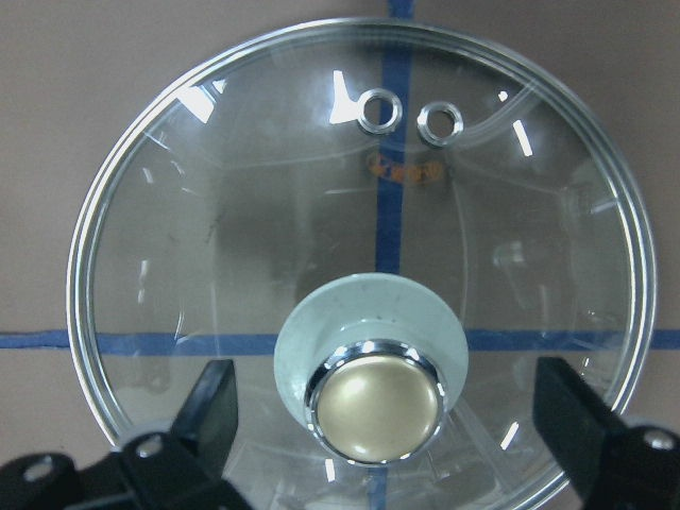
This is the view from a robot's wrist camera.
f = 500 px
### Looking at this photo, what's the depth of the spot at 650,357?
8.8 inches

### Distance of the spot at 465,237 from the lens?
8.1 inches

### How far away does the spot at 219,159 sit from the point where this was shot?
7.6 inches

### How much farther than the spot at 304,107 is the spot at 143,378 from the camera?
1.2 inches

### Give me the depth of the spot at 516,252.
8.2 inches

### I'd like the distance from the camera to the spot at 211,233.
7.9 inches

